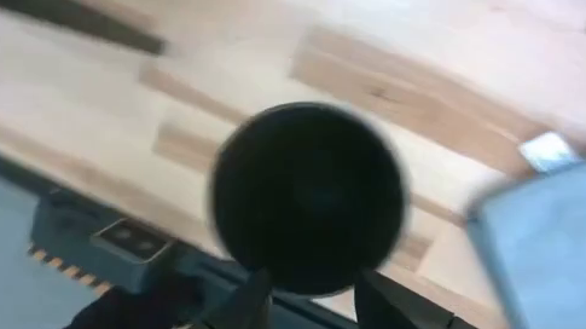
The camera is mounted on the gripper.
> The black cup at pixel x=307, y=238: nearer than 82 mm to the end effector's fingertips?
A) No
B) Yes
B
